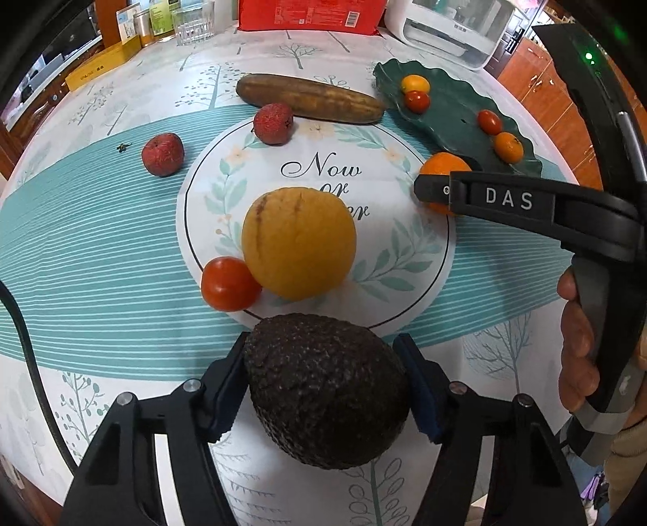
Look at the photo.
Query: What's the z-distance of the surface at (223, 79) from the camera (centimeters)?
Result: 20.4
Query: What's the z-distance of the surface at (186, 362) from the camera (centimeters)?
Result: 11.4
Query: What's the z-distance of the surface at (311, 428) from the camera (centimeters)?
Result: 6.4
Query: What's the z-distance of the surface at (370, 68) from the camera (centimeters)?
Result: 25.1
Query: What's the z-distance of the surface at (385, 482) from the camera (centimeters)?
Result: 10.4
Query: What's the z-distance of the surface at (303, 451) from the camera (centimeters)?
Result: 6.6
